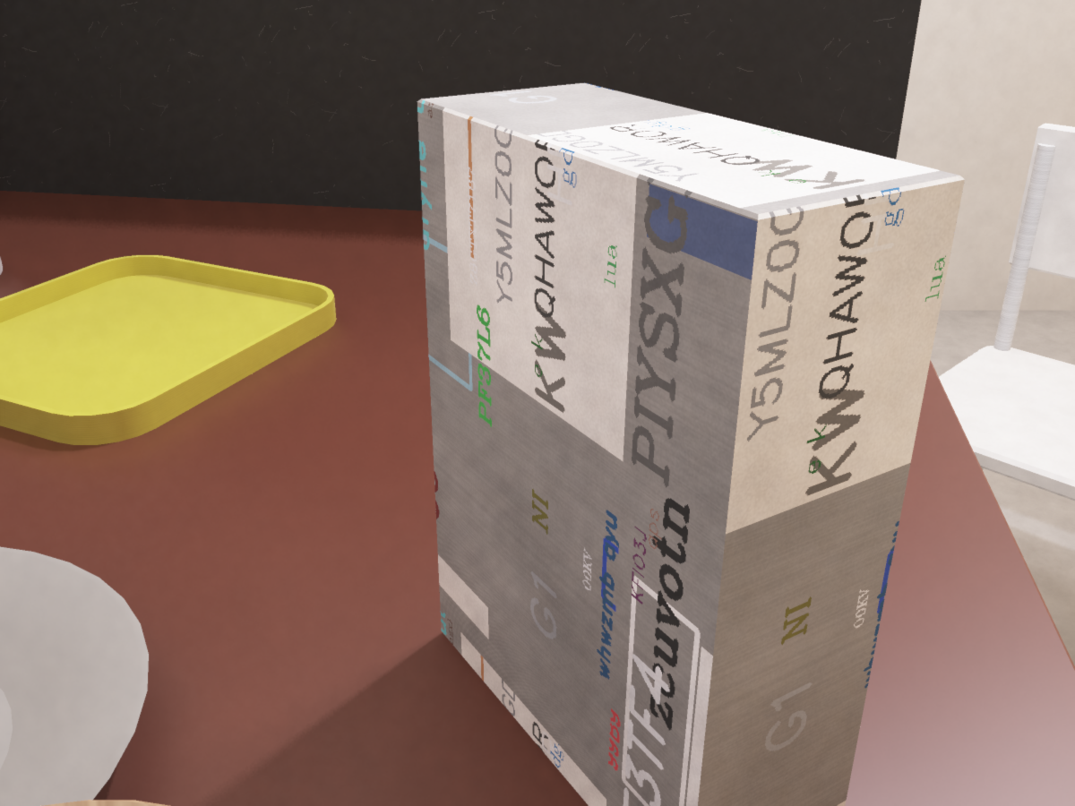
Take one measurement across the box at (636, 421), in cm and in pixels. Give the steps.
Real span: about 20.5 cm
Opposite edges: (568, 781), (696, 111)
Span in the image = sqrt((696 - 568)^2 + (781 - 111)^2) = 682 px
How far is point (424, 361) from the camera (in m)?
0.62
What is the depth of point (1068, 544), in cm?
208.6
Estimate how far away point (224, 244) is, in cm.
82.3
